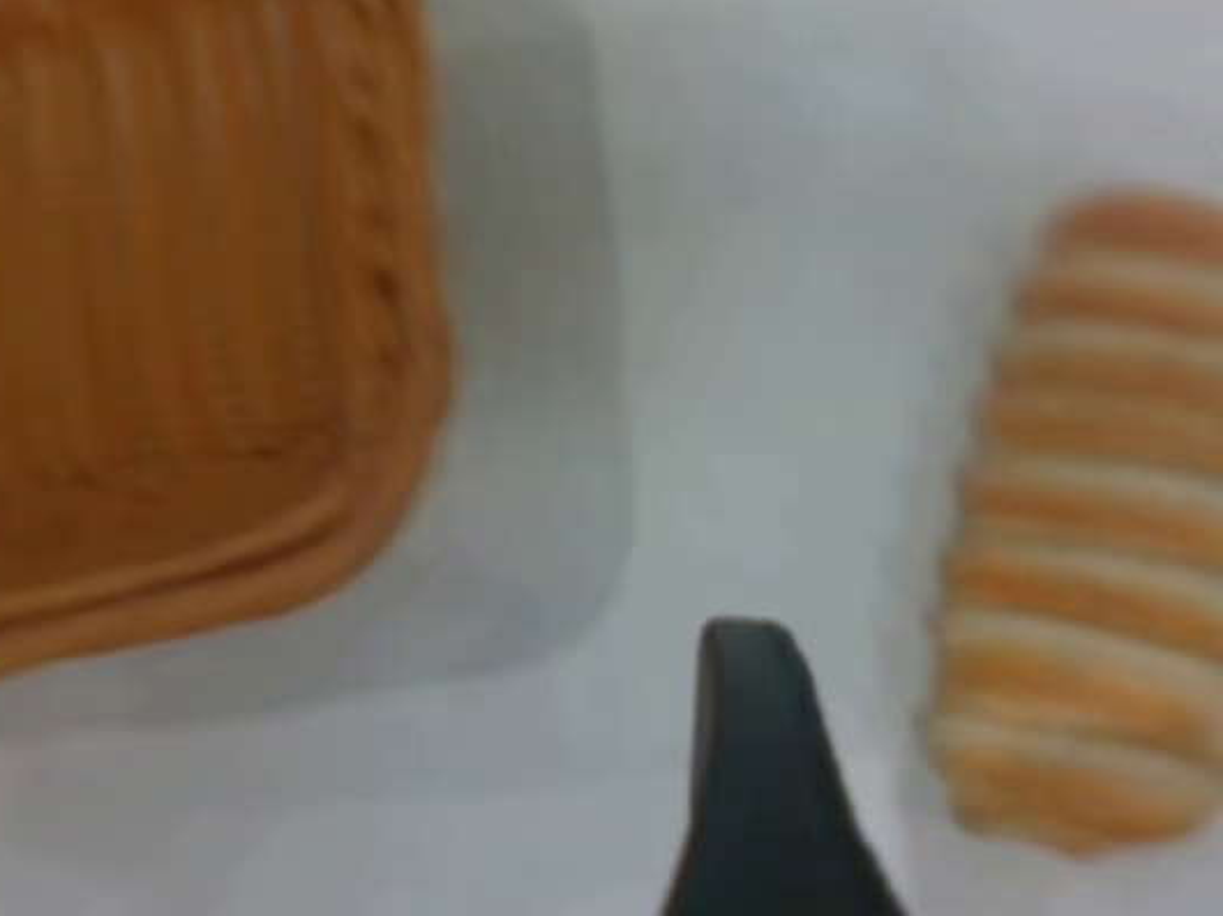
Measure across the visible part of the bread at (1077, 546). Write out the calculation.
Physical size ≈ 12.9 cm
Endpoints: (1077, 211), (1077, 854)
Apparent size = 854 - 211 = 643 px
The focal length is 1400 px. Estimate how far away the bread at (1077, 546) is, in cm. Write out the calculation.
Depth = focal length * physical size / apparent size = 1400 * 12.9 / 643 = 28.1 cm
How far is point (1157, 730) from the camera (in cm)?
26.0
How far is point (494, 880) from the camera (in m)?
0.32
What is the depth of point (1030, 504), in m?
0.28
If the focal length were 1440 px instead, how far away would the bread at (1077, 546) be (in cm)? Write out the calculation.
Depth = focal length * physical size / apparent size = 1440 * 12.9 / 643 = 28.9 cm
